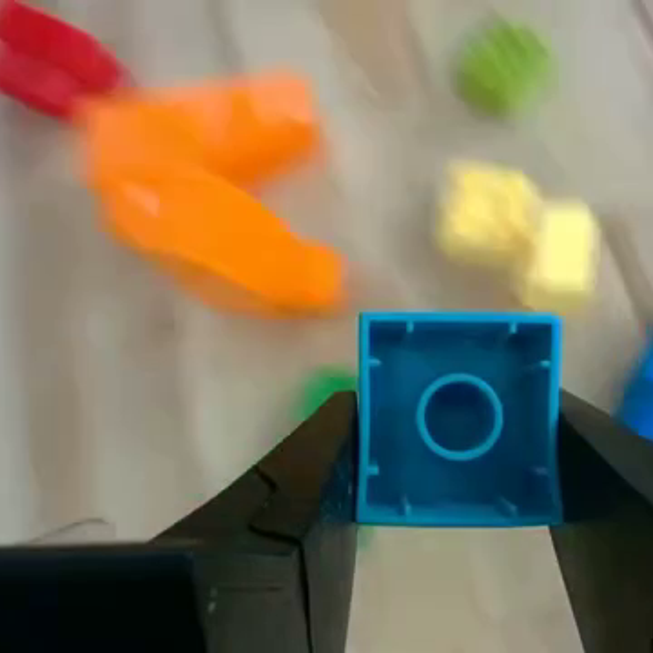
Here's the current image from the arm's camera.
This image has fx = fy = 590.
[request] Not the length, the width: how wide is the blue block near (x=456, y=369)?
[reply] roughly 0.031m
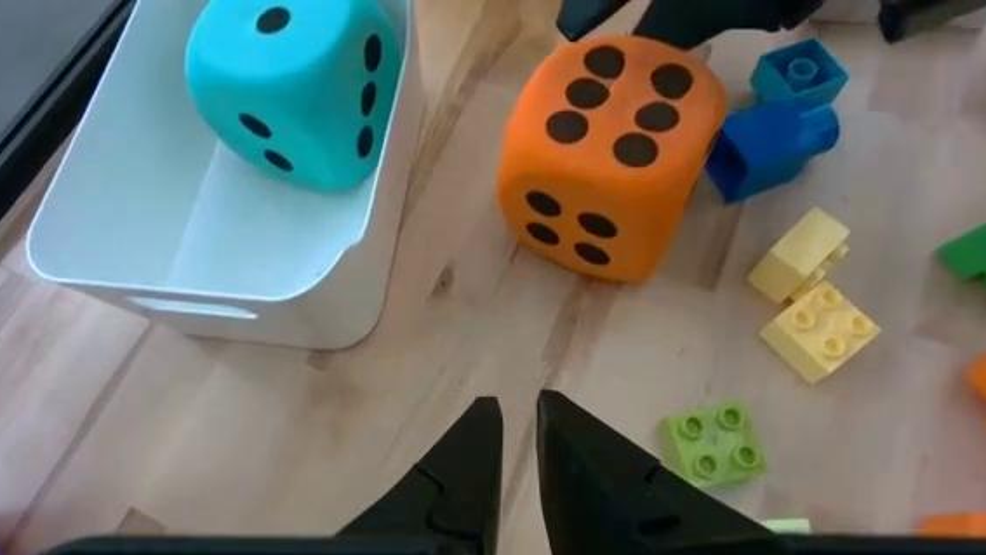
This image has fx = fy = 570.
[request] Not the length, the width: how wide is the orange die near (x=618, y=115)?
[reply] roughly 0.076m
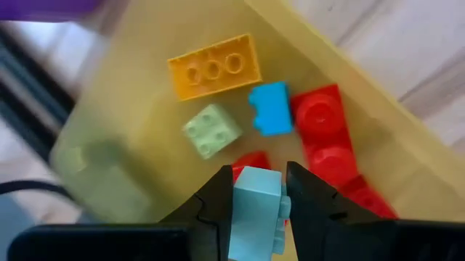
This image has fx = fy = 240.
[request] Not the length, the width: how wide is the red block near (x=317, y=109)?
[reply] roughly 0.028m
